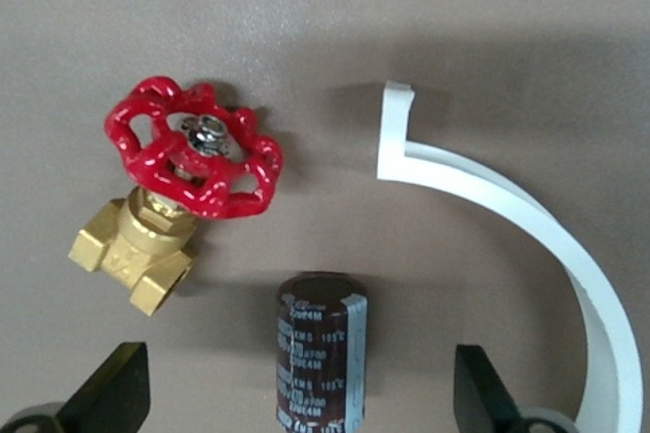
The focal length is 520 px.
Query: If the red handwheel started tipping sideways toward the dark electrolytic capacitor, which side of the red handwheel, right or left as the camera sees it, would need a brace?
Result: right
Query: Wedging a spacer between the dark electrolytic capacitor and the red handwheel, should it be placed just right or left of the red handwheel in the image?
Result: right
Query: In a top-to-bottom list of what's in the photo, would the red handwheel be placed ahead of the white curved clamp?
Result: yes
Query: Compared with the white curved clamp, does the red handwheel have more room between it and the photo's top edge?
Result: no
